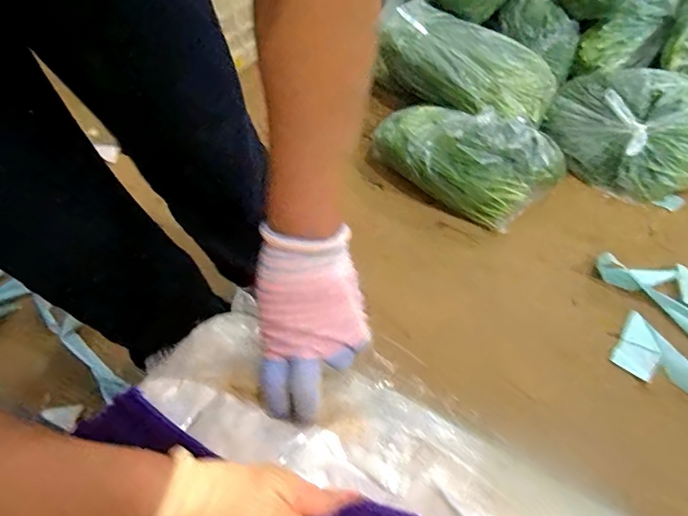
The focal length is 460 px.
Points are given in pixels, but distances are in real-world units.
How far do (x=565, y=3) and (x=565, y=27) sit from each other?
0.064 meters

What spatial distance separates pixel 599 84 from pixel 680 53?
0.193 m

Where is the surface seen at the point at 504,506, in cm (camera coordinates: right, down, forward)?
(10.8, 16.6, 30.0)

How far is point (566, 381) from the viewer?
857mm

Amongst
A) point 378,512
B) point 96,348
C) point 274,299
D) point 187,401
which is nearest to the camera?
point 378,512

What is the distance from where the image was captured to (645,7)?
1.098 metres

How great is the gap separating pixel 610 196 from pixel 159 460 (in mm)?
1108

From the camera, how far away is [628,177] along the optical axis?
40.62 inches

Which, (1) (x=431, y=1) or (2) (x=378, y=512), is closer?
(2) (x=378, y=512)

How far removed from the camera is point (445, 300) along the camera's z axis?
1.008 metres

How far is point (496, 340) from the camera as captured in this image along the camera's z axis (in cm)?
94.0

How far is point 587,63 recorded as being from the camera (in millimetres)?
1167

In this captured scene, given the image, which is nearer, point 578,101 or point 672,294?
point 672,294

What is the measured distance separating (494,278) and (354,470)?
2.445ft

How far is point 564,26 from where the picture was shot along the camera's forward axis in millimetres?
1081

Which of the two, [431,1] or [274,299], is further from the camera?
[431,1]

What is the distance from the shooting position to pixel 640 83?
1.004 m

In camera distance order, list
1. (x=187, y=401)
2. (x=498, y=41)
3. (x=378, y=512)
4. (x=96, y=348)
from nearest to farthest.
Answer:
(x=378, y=512) → (x=187, y=401) → (x=96, y=348) → (x=498, y=41)

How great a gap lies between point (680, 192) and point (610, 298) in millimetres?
342

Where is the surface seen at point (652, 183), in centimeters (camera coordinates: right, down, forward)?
(71.9, -17.3, 102.3)

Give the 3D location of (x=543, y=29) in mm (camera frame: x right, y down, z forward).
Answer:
(491, -558, 1096)

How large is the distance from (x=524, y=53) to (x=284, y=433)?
1050 millimetres

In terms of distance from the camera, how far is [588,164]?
106.5 centimetres
